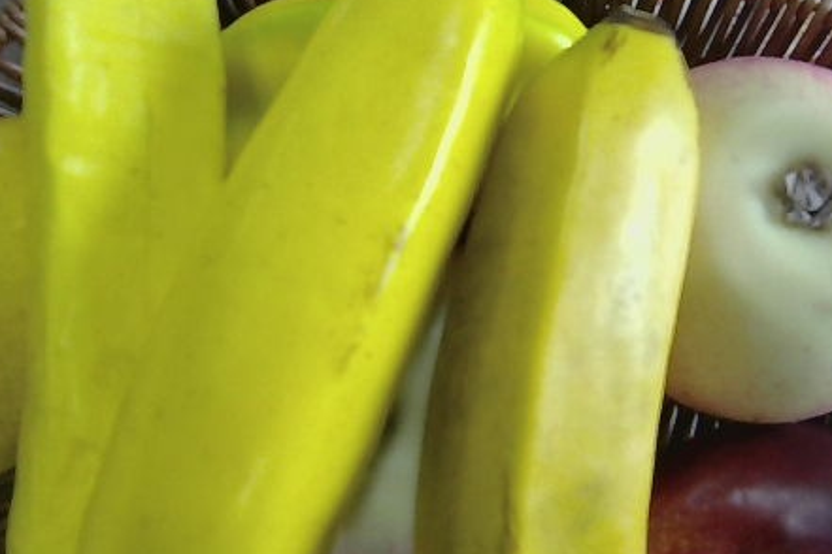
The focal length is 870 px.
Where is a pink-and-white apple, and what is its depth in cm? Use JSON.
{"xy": [827, 225], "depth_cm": 16.7}
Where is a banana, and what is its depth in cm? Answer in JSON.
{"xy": [566, 276], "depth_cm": 13.2}
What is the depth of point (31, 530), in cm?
15.9
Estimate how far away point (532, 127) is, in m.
0.149
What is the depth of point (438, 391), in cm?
15.1
